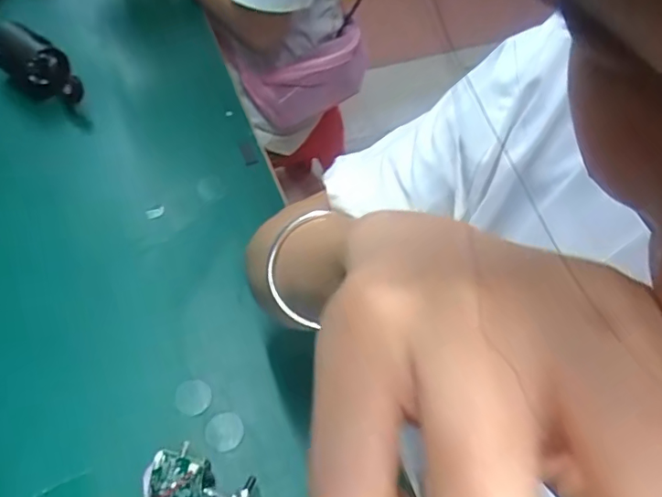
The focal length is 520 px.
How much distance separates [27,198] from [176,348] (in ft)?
0.737

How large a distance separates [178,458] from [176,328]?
11.8 centimetres

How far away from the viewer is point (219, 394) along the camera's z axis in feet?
1.384

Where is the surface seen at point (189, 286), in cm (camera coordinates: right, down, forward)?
(-12.8, 3.4, 47.4)

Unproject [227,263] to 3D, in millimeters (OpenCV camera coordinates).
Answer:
(-98, 14, 491)

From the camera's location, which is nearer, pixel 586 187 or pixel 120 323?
pixel 586 187

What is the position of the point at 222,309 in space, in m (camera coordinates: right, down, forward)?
(-0.095, 0.053, 0.458)

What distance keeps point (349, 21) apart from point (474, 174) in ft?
2.180

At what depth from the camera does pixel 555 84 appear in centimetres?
24.8

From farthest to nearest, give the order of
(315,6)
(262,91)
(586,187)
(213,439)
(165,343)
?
1. (262,91)
2. (315,6)
3. (165,343)
4. (213,439)
5. (586,187)

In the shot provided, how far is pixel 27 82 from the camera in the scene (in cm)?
58.5

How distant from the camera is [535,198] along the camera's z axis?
25.5 cm

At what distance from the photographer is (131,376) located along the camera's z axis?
0.436 m

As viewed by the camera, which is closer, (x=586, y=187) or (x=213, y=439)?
(x=586, y=187)

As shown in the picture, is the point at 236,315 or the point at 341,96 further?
the point at 341,96

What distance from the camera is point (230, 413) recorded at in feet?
1.357

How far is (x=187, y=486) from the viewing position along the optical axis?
1.221ft

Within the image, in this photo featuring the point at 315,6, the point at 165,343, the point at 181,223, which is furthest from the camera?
the point at 315,6

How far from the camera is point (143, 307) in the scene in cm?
46.4

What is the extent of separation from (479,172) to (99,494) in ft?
1.281

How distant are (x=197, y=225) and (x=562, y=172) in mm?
362

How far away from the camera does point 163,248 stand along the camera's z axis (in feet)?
1.631

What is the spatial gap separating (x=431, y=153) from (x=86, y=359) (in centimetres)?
34.4
